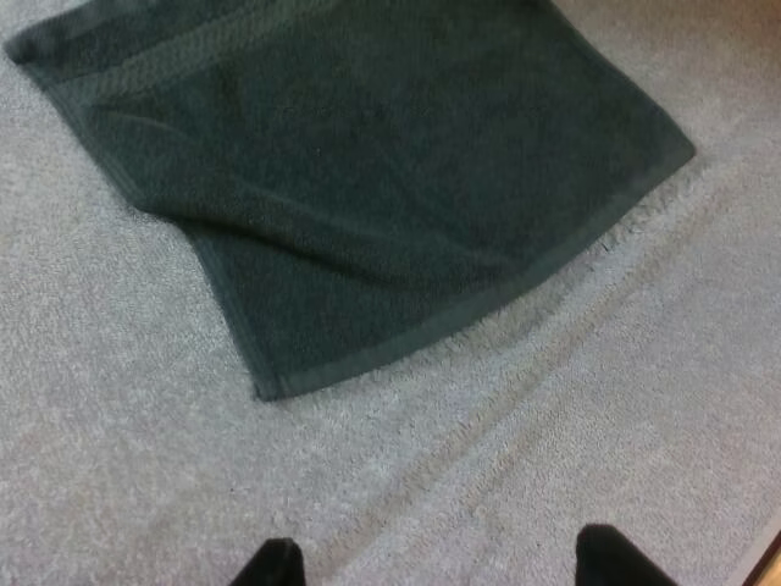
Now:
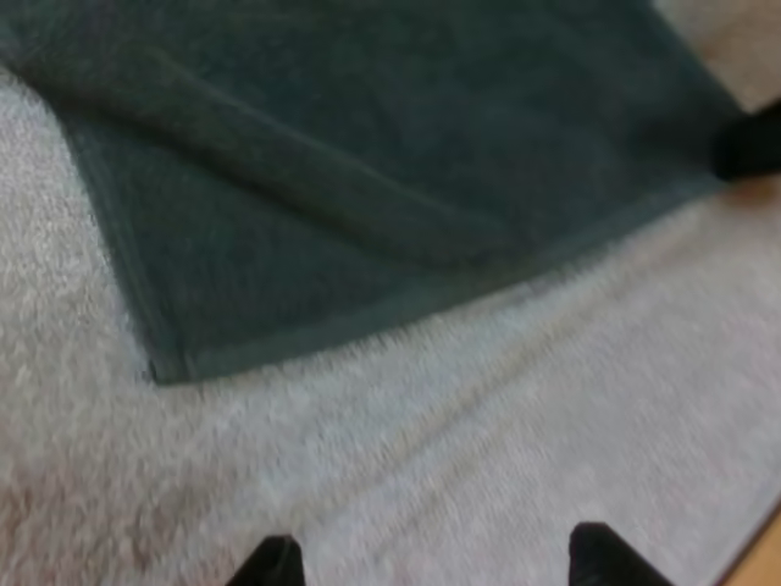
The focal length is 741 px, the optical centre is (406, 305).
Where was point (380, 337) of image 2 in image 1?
[445, 344]
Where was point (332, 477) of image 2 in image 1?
[425, 455]
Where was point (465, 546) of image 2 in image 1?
[546, 498]
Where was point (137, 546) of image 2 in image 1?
[287, 517]
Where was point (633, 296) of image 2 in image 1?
[664, 277]
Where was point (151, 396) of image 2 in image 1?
[281, 410]
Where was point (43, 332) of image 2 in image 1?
[204, 378]
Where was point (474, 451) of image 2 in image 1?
[540, 421]
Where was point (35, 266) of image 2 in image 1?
[193, 335]
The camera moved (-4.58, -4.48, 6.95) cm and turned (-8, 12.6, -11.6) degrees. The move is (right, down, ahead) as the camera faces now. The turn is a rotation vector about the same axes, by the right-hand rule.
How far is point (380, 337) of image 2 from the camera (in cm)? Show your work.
Match in image 1: (445, 344)
Lens distortion: small
Without the rotation = (445, 344) rotated by (8, -12.6, 11.6) degrees = (283, 231)
Shift in y = 231 - 337 = -106 px
Pixels from centre = 231 - 305 = -74 px
Depth = (focal length × move down - pixels from centre × move ahead) / shift = (741 × (-4.48) - (-74) × 6.95) / (-106) = (-3319.68 - (-514.3)) / (-106) = -2805.38 / (-106) = 26.5 cm
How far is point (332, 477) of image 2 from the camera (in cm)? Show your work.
Match in image 1: (425, 455)
Lens distortion: small
Without the rotation = (425, 455) rotated by (8, -12.6, 11.6) degrees = (242, 336)
Shift in y = 336 - 477 = -141 px
Pixels from centre = 336 - 305 = 31 px
Depth = (focal length × move down - pixels from centre × move ahead) / shift = (741 × (-4.48) - 31 × 6.95) / (-141) = (-3319.68 - 215.45) / (-141) = -3535.13 / (-141) = 25.1 cm
